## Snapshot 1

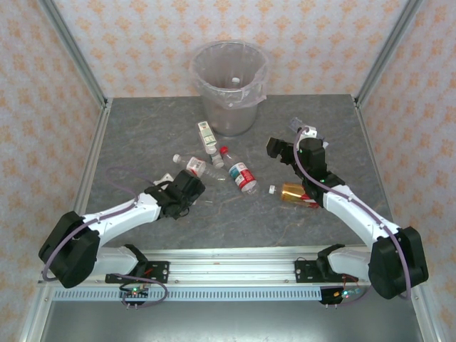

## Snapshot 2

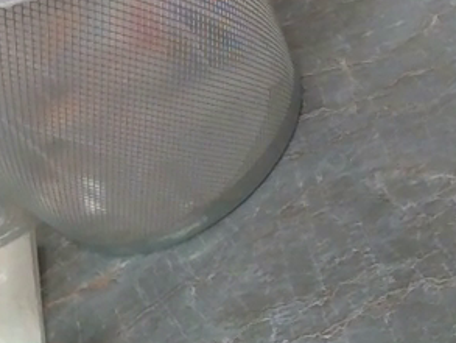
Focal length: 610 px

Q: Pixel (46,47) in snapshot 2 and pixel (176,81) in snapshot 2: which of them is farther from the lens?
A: pixel (176,81) in snapshot 2
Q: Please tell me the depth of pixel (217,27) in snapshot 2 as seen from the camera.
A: 0.328 m
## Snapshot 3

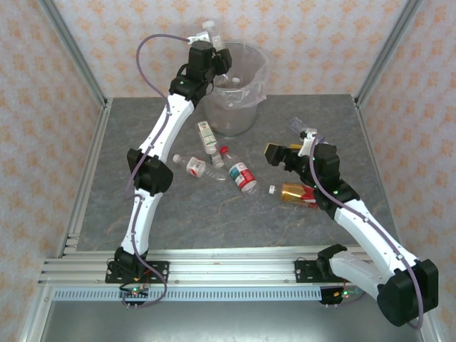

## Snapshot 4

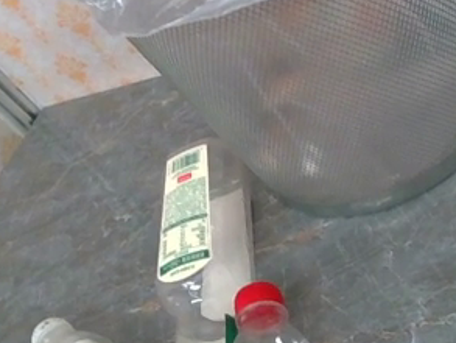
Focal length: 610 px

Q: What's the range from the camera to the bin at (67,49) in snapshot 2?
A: 0.278 m
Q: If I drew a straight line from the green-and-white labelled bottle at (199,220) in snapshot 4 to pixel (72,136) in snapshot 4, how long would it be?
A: 0.400 m
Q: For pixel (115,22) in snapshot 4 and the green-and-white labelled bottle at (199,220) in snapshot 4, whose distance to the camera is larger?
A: the green-and-white labelled bottle at (199,220) in snapshot 4
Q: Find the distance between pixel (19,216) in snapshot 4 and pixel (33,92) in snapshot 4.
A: 0.255 m
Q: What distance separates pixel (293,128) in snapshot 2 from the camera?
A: 0.404 m
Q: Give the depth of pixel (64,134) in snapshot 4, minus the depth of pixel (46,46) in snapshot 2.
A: 0.517 m
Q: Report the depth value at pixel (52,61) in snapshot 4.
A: 0.830 m
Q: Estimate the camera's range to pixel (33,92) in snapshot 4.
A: 0.905 m
